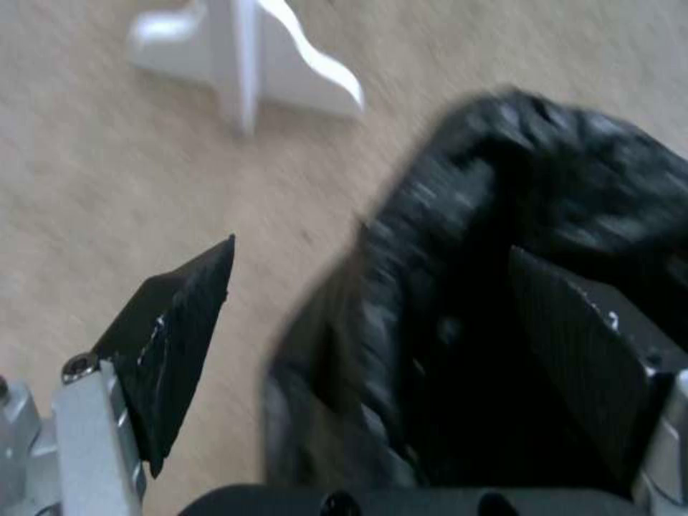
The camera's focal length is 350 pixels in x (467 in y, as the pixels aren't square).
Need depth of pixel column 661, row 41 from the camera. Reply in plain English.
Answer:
It's 25.1in away.
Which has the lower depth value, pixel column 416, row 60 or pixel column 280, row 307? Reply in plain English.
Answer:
Pixel column 280, row 307 is in front.
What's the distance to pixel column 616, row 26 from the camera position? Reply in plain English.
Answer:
Estimated at 24.6in.
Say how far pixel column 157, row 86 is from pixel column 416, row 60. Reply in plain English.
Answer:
Just about 14.0in.
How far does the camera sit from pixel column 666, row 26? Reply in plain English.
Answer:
25.7in.
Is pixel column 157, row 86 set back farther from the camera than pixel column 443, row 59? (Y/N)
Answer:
N
